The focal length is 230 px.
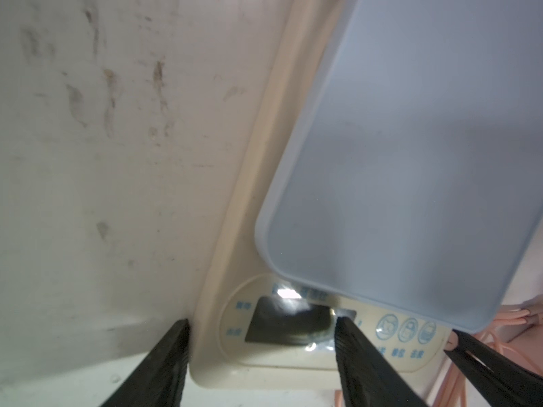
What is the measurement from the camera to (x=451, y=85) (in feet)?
0.263

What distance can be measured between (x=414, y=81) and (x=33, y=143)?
12.0cm

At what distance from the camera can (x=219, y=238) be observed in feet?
0.288

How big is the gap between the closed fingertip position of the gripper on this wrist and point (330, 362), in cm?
3.7

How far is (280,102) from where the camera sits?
7.3cm

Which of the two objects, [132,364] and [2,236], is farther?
[132,364]

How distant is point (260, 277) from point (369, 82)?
0.072 meters

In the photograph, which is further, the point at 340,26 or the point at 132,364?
the point at 132,364

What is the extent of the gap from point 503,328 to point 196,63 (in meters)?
0.270

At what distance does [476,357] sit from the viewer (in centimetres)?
15.4

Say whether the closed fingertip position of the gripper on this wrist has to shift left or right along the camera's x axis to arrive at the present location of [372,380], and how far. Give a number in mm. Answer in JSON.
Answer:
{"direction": "right", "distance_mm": 31}

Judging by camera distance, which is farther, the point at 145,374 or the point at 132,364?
the point at 132,364

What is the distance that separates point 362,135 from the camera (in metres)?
0.076

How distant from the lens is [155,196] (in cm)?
7.8

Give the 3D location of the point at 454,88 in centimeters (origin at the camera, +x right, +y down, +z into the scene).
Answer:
(6.3, -3.8, 8.1)

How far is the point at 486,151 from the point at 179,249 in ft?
0.405

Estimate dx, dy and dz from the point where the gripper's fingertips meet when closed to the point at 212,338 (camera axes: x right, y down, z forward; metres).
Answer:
(-0.020, -0.002, -0.010)

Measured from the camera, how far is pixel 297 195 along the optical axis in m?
0.076

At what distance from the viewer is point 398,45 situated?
0.237 feet

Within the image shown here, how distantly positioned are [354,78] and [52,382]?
0.471 ft

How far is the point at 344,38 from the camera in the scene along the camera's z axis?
0.068m

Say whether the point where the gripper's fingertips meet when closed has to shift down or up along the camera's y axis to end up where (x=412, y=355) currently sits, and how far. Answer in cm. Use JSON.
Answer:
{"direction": "down", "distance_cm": 2.6}

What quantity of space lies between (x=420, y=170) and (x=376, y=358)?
0.062 meters

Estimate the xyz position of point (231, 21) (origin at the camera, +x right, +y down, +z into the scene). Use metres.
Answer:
(-0.013, -0.056, 0.074)

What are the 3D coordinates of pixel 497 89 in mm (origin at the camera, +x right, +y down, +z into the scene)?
(83, -39, 86)
